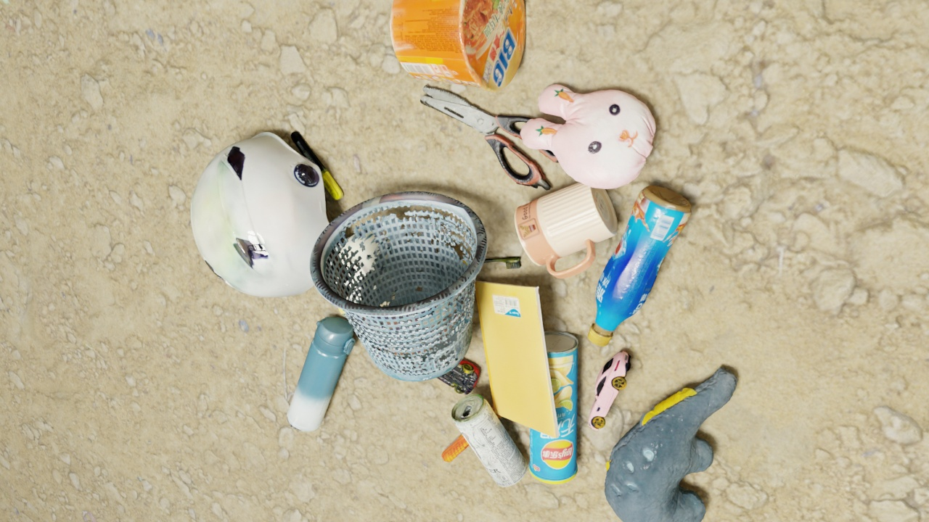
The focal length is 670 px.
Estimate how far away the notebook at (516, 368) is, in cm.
92.4
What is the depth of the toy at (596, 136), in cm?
79.8
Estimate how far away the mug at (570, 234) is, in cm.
83.3
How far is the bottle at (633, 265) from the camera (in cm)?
83.7
